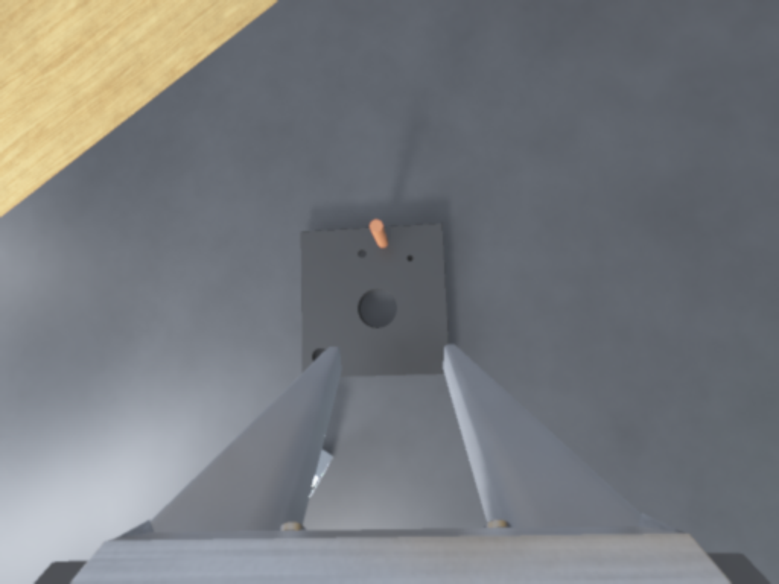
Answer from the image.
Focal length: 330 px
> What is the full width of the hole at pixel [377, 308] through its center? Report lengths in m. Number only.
0.030
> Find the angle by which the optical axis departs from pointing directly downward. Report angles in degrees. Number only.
7
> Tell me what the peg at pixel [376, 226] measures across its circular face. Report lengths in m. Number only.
0.008
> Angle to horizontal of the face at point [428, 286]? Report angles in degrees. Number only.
0
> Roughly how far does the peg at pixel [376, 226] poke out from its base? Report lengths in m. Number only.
0.043
